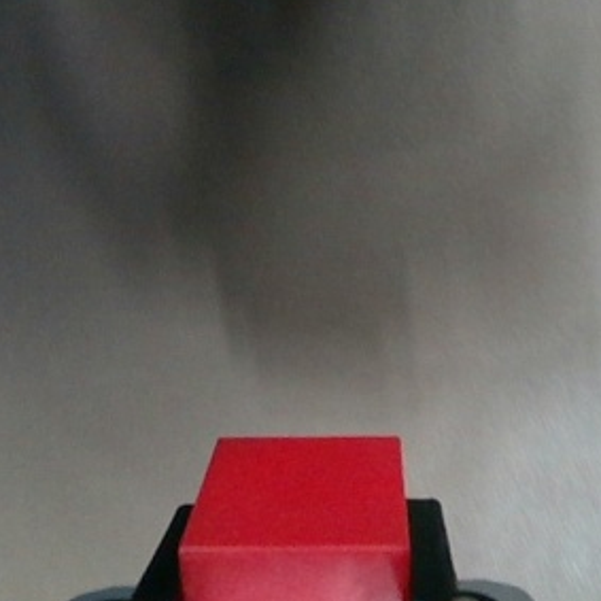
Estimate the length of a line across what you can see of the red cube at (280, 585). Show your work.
Real size ≈ 3.5 cm
Edges: (181, 585), (408, 585)
Apparent size = 408 - 181 = 227 px
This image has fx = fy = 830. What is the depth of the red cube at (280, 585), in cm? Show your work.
Depth = focal length · real size / apparent size = 830 · 3.5 / 227 = 12.8 cm
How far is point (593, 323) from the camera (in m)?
0.211
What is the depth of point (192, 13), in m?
0.220
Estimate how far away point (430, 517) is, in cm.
14.9
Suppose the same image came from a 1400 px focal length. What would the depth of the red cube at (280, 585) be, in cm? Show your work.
Depth = focal length · real size / apparent size = 1400 · 3.5 / 227 = 21.6 cm
